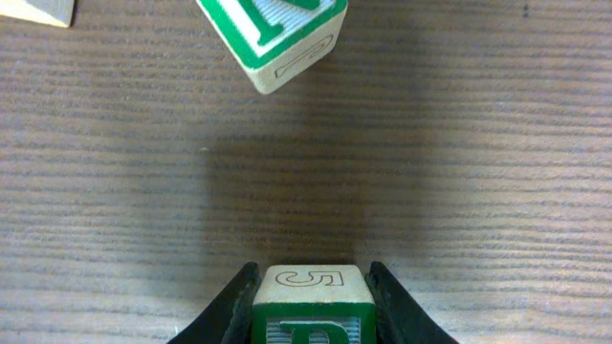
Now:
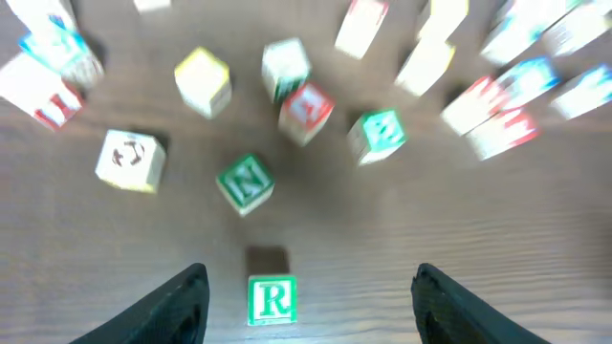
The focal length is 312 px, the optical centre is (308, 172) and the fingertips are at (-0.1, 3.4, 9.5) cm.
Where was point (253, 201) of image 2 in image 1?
[289, 48]
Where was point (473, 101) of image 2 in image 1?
out of view
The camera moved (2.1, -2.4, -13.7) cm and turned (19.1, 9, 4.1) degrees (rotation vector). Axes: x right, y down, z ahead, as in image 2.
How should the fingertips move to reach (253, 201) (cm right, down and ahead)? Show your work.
In image 1: (289, 48)
Lens distortion: small
With the camera's turn undone = (289, 48) rotated by (-19.1, -9, -4.1) degrees = (237, 160)
Parallax in y = 160 − 201 = -41 px
Pixels from centre = 160 − 172 = -12 px
Depth = (focal length × move down − pixels from centre × move ahead) ÷ parallax = (312 × (-2.4) − (-12) × (-13.7)) ÷ (-41) = (-748.8 − 164.4) ÷ (-41) = -913.2 ÷ (-41) = 22.3 cm
Right of the camera = (x − centre x) × depth ÷ focal length = (253 − 308) × 22.3 ÷ 312 = -3.9 cm
Down from the camera = (y − centre y) × depth ÷ focal length = (201 − 172) × 22.3 ÷ 312 = 2.1 cm
From the fingertips = (right, down, depth) − fingertips = (-3.9, 2.1, 22.3) − (-0.1, 3.4, 9.5) = (-3.8, -1.3, 12.8) cm
Between the fingers? no
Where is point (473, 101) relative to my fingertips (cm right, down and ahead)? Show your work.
In image 1: out of view, so can't triangulate
Depth ≈ 26.7 cm
Right of the camera ≈ 14.3 cm
Down from the camera ≈ -6.1 cm
From the fingertips = (right, down, depth) − fingertips = (14.3, -6.1, 26.7) − (-0.1, 3.4, 9.5) = (14.4, -9.5, 17.2) cm
Between the fingers? no
